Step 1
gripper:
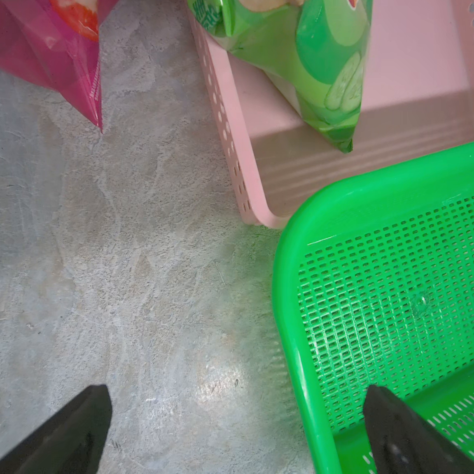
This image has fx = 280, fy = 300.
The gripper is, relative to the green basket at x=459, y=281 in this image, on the left.
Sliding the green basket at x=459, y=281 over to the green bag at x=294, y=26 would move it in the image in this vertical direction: up.
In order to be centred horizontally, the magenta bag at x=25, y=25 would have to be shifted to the right.
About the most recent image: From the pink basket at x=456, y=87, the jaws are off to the left as seen in the photo.
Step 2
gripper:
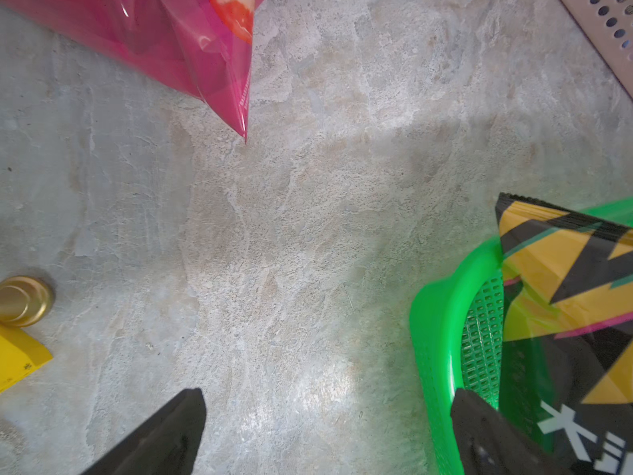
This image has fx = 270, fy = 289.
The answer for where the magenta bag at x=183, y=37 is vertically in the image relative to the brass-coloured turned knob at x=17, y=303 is up.
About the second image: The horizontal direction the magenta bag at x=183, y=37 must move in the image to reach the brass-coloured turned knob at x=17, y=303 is left.
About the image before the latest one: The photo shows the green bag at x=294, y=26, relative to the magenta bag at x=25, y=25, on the right.
